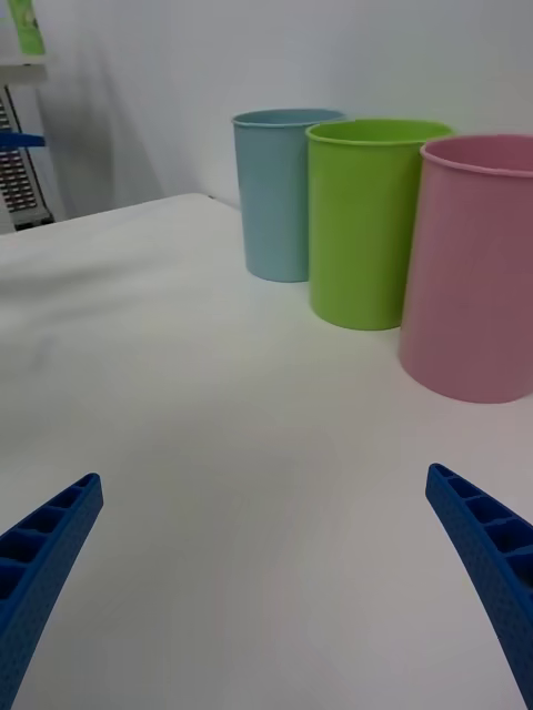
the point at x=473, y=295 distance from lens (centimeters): 37.8
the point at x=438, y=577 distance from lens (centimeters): 29.7
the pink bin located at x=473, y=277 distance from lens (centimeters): 37.0
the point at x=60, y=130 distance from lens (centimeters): 204.4
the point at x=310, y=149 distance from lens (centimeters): 48.4
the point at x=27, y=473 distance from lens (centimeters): 38.8
